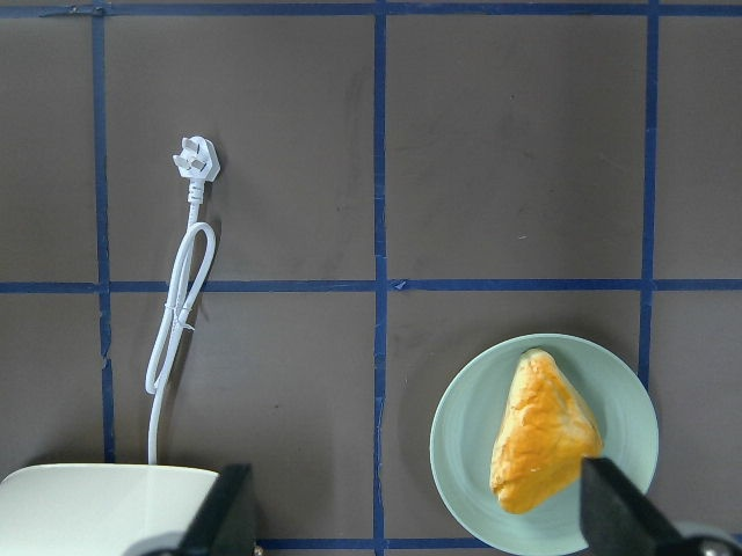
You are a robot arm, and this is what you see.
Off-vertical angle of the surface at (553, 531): 66°
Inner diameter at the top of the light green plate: 185 mm
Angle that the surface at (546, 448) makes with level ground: 9°
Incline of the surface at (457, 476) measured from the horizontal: 27°
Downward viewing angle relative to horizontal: 85°
